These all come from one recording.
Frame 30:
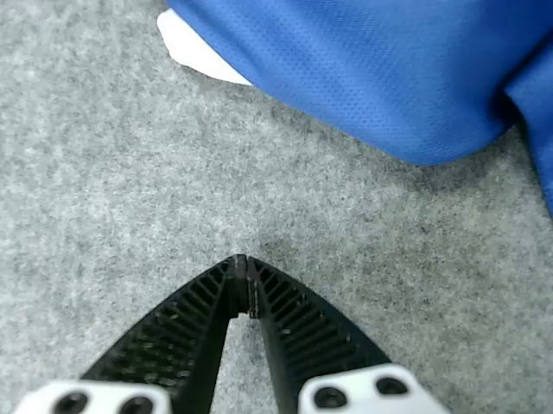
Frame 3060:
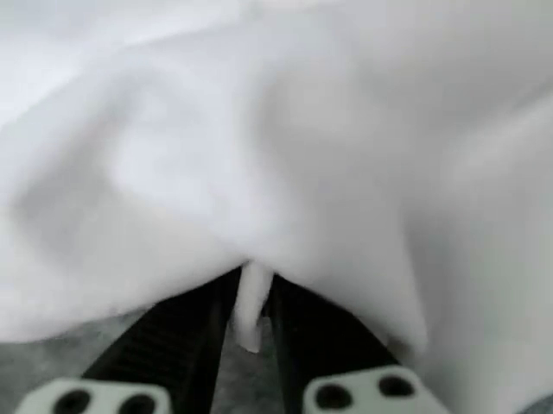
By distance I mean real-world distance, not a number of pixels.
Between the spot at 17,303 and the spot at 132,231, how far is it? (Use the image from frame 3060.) 4.7 centimeters
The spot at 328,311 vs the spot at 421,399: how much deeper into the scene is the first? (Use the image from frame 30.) 2.8 centimeters
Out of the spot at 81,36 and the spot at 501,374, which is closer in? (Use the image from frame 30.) The spot at 501,374
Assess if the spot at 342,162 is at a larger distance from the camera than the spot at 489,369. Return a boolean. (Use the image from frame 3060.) False
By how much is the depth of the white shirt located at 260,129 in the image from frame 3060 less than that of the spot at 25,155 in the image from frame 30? 2.0 centimeters
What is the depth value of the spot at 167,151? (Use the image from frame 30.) 14.0 centimeters
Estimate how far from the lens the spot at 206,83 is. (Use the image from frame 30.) 14.0 centimeters
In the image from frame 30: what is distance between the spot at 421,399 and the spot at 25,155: 14.9 centimeters
